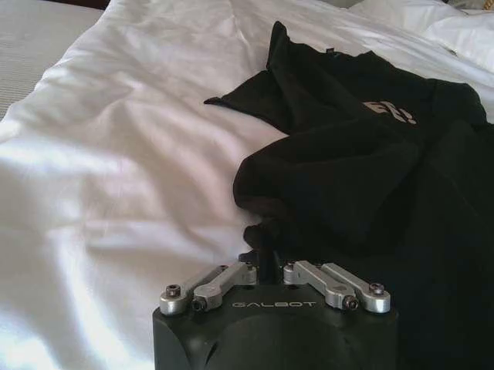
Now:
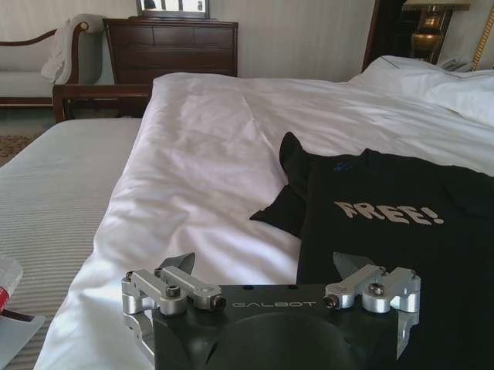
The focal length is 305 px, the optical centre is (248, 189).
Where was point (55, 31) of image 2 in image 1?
out of view
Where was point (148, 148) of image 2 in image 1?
[101, 23]
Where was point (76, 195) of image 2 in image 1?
[15, 77]
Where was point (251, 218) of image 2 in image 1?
[206, 102]
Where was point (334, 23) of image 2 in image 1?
out of view
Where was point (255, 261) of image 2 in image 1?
[199, 143]
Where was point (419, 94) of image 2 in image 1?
[420, 28]
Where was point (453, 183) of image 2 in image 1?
[436, 112]
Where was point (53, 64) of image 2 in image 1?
out of view
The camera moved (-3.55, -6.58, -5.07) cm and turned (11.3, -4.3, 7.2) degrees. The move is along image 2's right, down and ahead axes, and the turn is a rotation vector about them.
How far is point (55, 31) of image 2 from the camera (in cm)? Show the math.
Match in image 1: out of view, so can't triangulate
Depth by eye ≈ 285.9 cm
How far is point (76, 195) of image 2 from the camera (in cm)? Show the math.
Match in image 1: (15, 77)
Lens distortion: small
With the camera's turn undone = (15, 77) rotated by (-11.3, 4.3, -7.2) degrees = (50, 171)
Disparity in x = 50 - 76 = -26 px
Pixels from centre = 50 - 248 = -198 px
Depth = (focal length · move right - pixels from centre · move ahead) / disparity = (305 · (-3.55) - (-198) · (-5.07)) / (-26) = (-1082.75 - 1003.86) / (-26) = -2086.61 / (-26) = 80.3 cm
